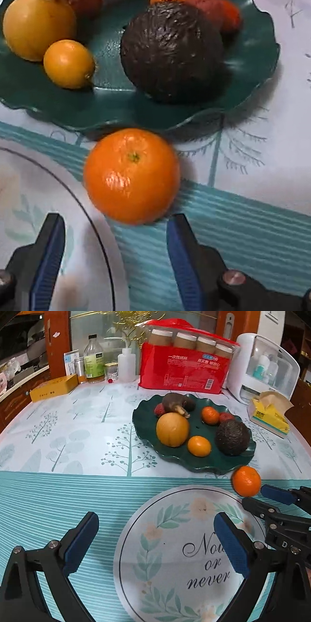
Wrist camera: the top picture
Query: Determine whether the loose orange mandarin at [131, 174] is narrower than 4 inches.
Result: Yes.
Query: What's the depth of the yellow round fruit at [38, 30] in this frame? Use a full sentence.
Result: The image puts the yellow round fruit at [38, 30] at a depth of 7.4 inches.
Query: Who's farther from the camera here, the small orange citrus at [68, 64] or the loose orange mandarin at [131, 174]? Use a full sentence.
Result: Of the small orange citrus at [68, 64] and the loose orange mandarin at [131, 174], the one sitting further away is the small orange citrus.
